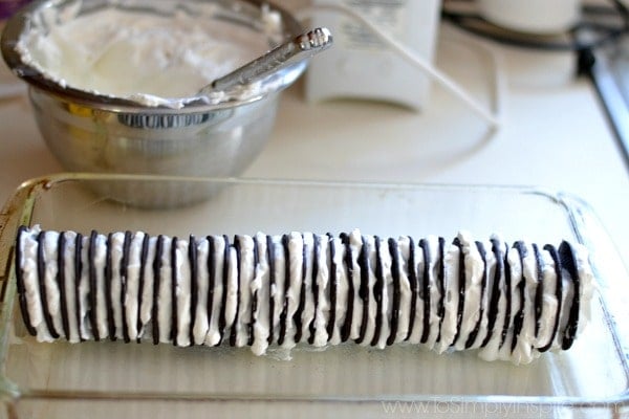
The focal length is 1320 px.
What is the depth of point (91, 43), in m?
0.914
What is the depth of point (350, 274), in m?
0.736
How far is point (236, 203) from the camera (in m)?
0.844
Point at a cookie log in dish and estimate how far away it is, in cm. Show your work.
Pixel: (305, 289)
Edge pixels: (20, 285), (590, 298)
Size in the image = √((590 − 20)² + (298 − 285)²) = 570 px
Physical size ≈ 31.9 cm
Depth = focal length × physical size / size in the image = 1320 × 31.9 / 570 = 73.9 cm
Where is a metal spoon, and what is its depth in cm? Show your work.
Pixel: (275, 60)
Edge pixels: (200, 93), (330, 34)
Size in the image = √((330 − 200)² + (93 − 34)²) = 143 px
Physical size ≈ 8.8 cm
Depth = focal length × physical size / size in the image = 1320 × 8.8 / 143 = 81.2 cm
